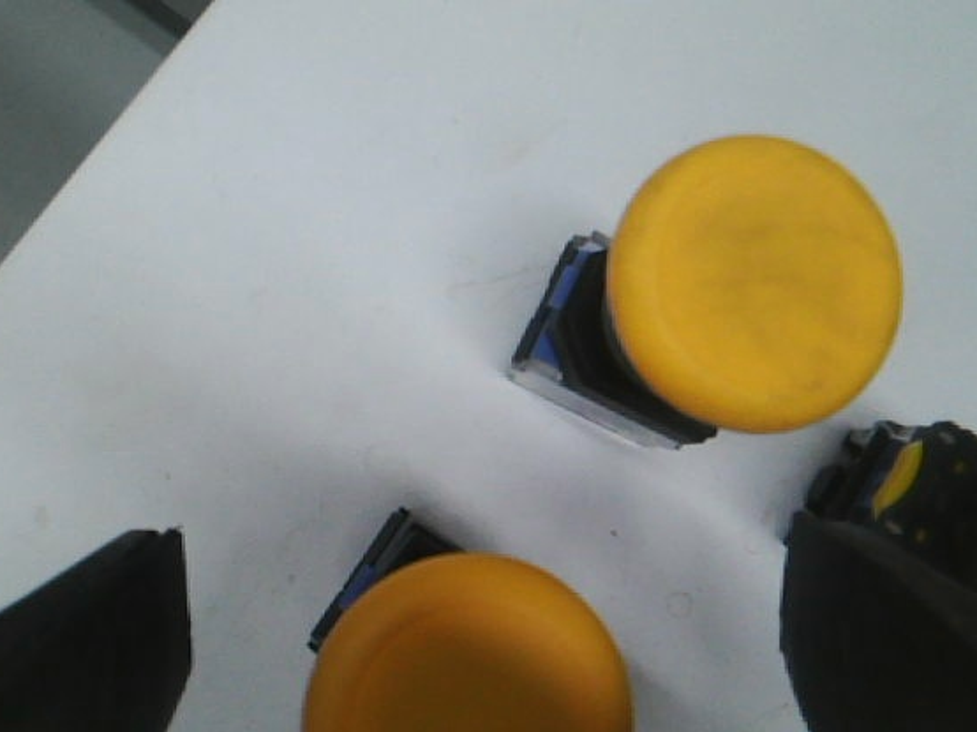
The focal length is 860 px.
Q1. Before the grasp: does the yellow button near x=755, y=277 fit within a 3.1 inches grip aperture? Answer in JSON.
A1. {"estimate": true}

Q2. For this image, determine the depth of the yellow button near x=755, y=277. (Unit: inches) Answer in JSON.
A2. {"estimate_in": 4.3}

